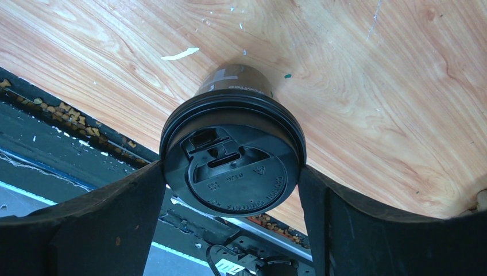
fingertip-to-black-lidded cup distance ... 0.024 meters
